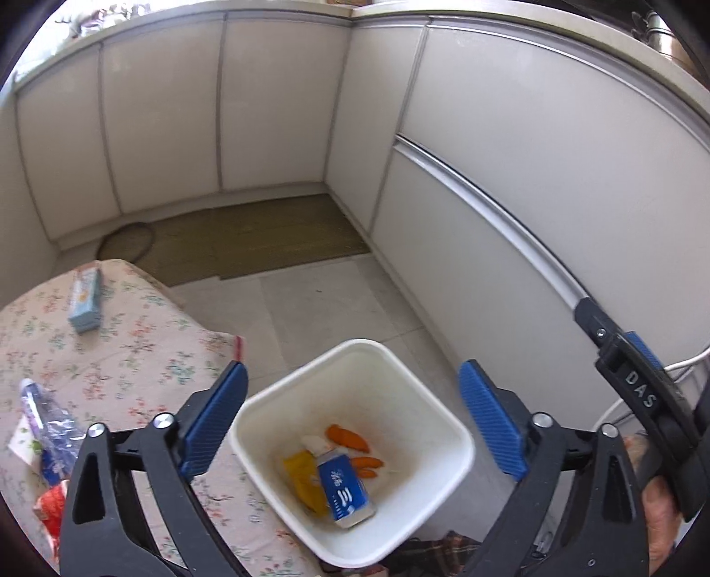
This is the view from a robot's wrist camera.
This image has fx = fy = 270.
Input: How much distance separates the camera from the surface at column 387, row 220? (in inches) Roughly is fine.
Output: Looks like 27 inches.
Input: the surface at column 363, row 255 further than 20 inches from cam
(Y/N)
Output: Y
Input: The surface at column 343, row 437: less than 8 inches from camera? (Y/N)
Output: N
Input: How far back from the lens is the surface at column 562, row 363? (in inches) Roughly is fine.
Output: Close to 13 inches.
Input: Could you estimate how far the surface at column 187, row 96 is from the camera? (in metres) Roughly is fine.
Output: Maybe 0.54 metres.
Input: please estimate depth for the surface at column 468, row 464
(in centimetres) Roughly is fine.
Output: 25 centimetres, roughly.
